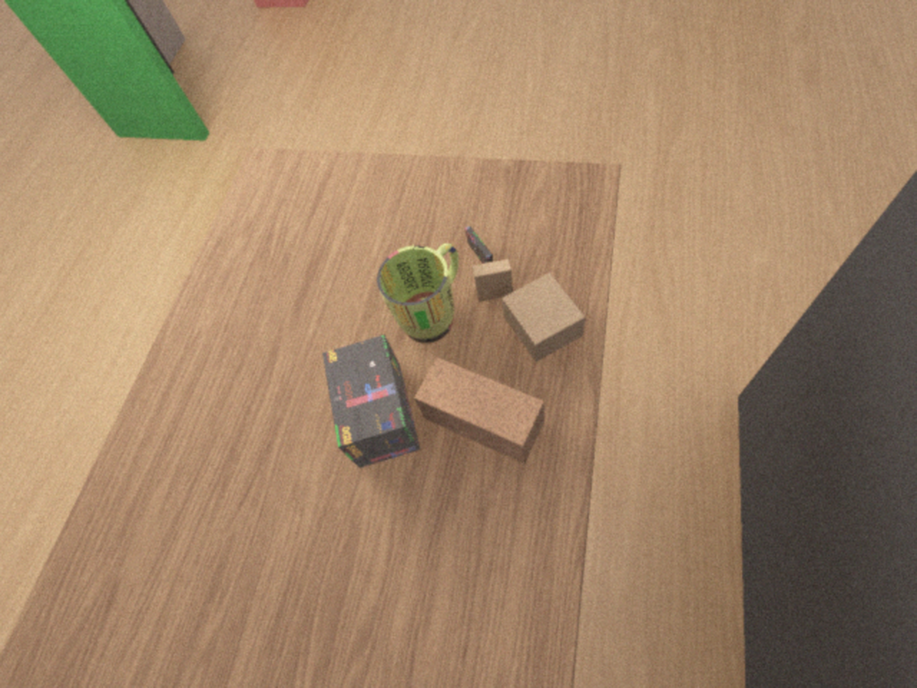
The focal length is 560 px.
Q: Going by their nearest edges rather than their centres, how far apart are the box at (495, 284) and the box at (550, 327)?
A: 2 centimetres
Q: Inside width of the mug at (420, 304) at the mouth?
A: 7 centimetres
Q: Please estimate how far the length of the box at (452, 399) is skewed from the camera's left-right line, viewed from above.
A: 27 degrees
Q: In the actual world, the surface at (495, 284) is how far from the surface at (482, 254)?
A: 5 centimetres
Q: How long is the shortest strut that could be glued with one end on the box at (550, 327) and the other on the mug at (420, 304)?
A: 5 centimetres
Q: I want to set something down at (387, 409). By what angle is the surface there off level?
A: 0 degrees
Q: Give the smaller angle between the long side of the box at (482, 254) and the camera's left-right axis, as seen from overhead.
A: 61 degrees
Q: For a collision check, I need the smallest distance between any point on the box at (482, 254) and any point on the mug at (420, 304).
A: 3 centimetres
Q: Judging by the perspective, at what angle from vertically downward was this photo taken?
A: 29 degrees
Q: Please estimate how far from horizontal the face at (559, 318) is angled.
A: 0 degrees
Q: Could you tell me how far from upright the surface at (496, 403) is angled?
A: 90 degrees
